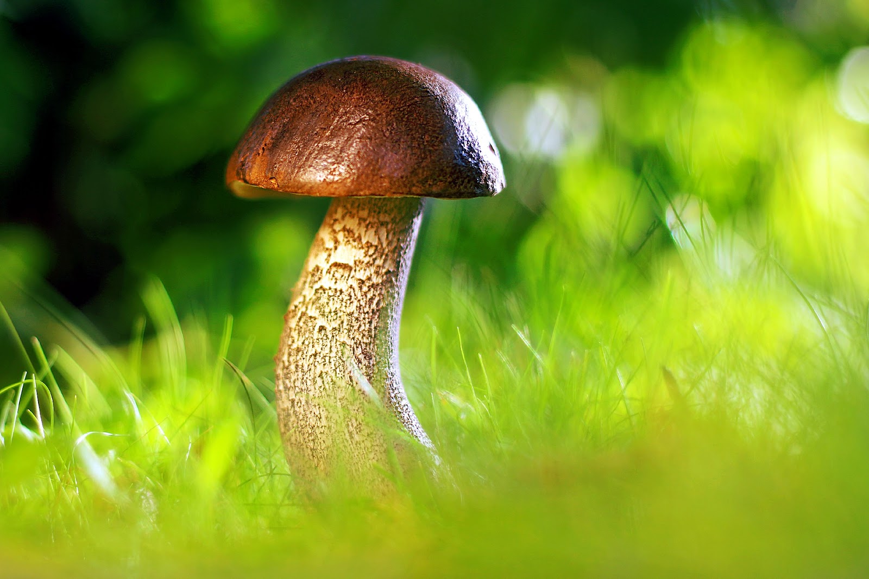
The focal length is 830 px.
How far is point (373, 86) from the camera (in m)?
0.25
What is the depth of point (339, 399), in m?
0.28
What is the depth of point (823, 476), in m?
0.17
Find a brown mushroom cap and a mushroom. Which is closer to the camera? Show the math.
Brown mushroom cap: at (367, 137), depth ≈ 23.8 cm
Mushroom: at (358, 240), depth ≈ 27.9 cm
Compare the depths: 23.8 < 27.9
Answer: brown mushroom cap
